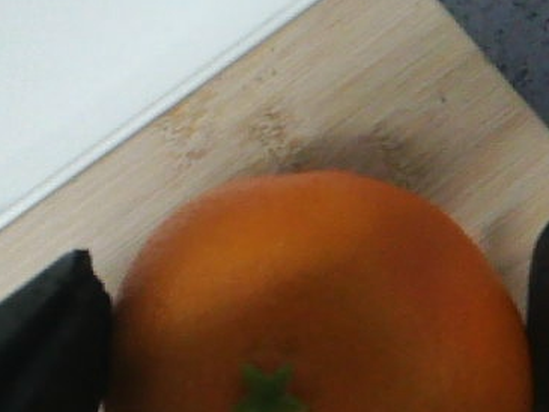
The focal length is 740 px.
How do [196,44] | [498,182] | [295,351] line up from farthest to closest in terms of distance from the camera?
[196,44] → [498,182] → [295,351]

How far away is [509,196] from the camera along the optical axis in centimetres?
15.7

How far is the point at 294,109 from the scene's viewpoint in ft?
0.56

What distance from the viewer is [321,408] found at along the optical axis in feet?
0.32

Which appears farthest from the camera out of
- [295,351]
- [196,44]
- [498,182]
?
[196,44]

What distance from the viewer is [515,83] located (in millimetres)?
176

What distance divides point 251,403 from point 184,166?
85 mm

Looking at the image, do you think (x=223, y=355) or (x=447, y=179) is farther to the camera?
(x=447, y=179)

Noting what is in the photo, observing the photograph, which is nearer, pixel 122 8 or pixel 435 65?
pixel 435 65

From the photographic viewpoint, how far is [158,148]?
6.88 inches

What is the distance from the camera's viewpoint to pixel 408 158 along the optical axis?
16.3 cm

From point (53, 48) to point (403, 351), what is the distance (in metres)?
0.14

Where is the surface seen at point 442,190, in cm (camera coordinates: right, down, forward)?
(3.7, -0.3, 16.0)

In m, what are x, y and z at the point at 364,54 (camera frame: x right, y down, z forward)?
(0.021, -0.035, 0.168)

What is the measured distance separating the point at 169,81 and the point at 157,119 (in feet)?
0.04

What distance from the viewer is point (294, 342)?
0.10m

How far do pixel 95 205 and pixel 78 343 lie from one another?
0.08m

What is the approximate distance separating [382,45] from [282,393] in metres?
0.10

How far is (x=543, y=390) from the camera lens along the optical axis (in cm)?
10.8

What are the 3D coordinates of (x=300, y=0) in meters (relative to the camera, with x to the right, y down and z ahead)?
(0.006, -0.049, 0.174)

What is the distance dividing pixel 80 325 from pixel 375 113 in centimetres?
8.8

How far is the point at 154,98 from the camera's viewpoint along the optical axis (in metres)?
0.18
